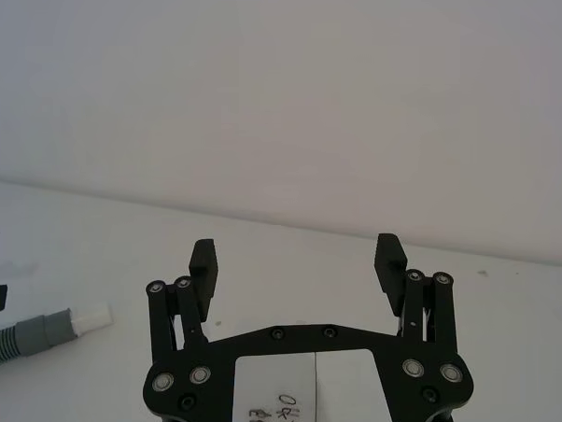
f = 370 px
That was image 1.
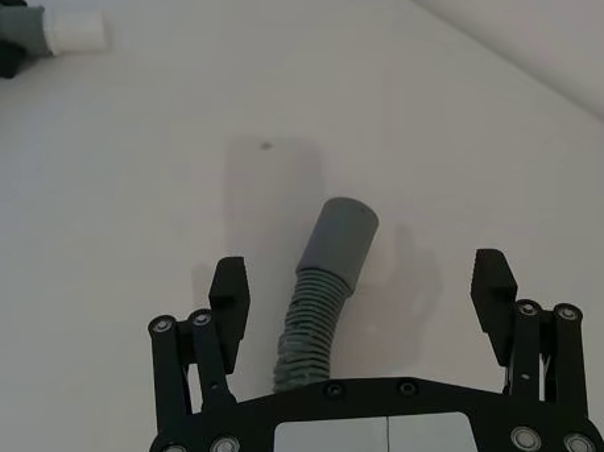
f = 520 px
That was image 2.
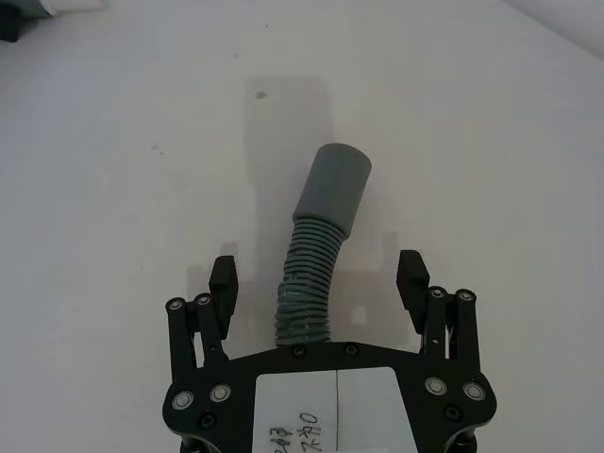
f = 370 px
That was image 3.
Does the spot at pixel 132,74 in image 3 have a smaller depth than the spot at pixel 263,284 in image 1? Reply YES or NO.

YES

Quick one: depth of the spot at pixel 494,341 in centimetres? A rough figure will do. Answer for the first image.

33 cm

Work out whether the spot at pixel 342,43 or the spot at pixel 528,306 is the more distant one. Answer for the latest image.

the spot at pixel 342,43

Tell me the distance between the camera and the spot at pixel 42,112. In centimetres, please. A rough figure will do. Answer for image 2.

29 cm

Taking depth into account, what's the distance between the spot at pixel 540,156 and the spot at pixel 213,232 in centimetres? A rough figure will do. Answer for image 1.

36 cm

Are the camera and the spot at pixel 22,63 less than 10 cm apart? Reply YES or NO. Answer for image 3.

NO

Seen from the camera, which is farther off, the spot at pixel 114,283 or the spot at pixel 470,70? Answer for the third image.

the spot at pixel 470,70

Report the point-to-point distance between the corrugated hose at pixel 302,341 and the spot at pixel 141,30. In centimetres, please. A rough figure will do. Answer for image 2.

22 cm

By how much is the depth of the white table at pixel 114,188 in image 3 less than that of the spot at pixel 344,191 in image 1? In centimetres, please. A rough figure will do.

23 cm

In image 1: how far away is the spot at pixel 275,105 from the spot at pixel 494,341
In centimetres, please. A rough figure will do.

31 cm

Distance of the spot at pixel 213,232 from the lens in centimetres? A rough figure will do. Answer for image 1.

44 cm

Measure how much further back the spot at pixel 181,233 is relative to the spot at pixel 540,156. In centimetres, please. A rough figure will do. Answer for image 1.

7 cm

